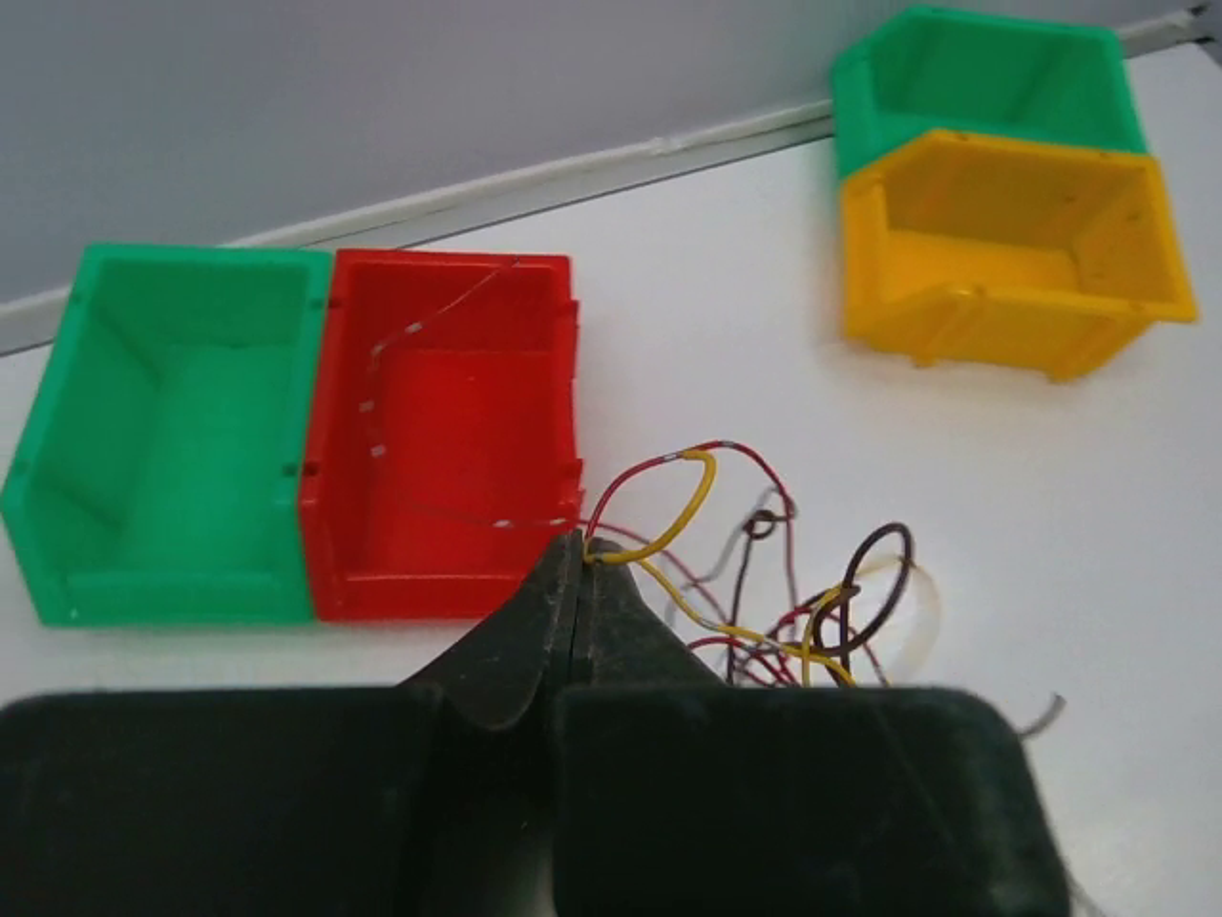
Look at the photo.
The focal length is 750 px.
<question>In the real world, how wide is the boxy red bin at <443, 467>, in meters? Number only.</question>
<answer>0.117</answer>
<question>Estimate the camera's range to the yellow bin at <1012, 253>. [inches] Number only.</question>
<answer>20.0</answer>
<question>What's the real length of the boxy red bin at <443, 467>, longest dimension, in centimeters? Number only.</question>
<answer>18.0</answer>
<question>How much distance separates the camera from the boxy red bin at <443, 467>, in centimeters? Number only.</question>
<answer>41.0</answer>
